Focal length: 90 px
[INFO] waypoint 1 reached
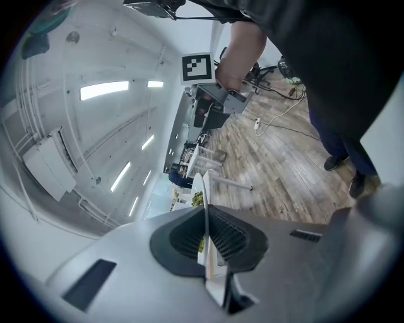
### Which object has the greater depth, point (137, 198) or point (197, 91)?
point (137, 198)

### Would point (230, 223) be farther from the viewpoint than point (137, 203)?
no

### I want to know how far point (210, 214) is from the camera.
9 centimeters

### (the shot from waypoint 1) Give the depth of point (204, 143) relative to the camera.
467 centimeters

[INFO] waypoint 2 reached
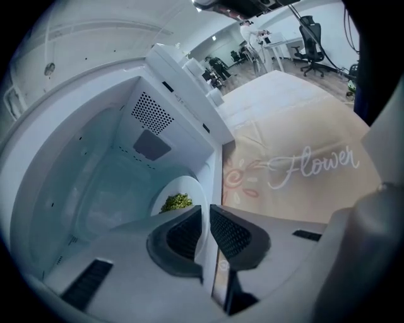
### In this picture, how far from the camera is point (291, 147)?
14 centimeters

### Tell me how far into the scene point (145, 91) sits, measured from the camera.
11 centimeters

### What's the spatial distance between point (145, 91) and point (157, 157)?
17 centimeters

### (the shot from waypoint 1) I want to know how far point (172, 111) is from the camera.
451 centimeters

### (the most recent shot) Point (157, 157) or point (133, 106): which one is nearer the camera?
point (133, 106)

